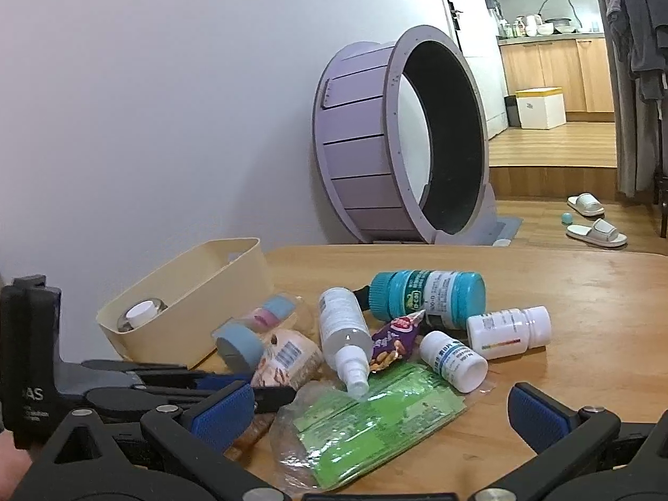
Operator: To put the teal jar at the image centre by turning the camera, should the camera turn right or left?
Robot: right
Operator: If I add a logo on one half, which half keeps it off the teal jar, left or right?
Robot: left
